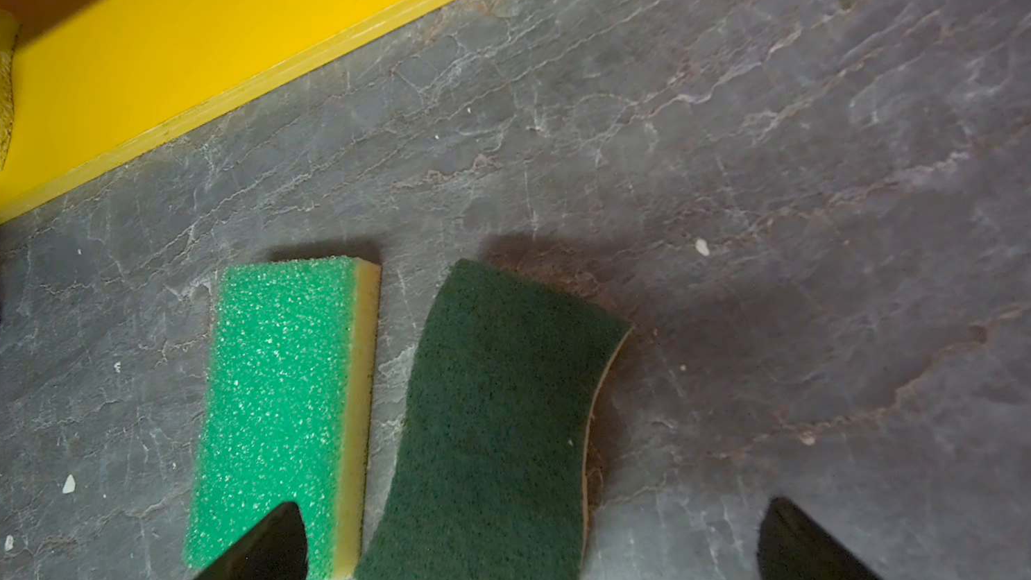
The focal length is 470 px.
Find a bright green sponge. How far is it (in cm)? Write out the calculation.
Location: (285, 410)
Edge pixels: (206, 406), (369, 427)
Size in the image = sqrt((369 - 206)**2 + (427 - 406)**2) = 164 px
Physical size ~ 7.0 cm
Depth = focal length * physical size / size in the image = 470 * 7.0 / 164 = 20.1 cm
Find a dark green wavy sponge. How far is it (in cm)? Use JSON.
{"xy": [493, 451], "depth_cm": 14.9}
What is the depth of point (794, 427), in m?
0.15
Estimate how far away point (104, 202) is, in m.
0.28
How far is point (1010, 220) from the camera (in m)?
0.14
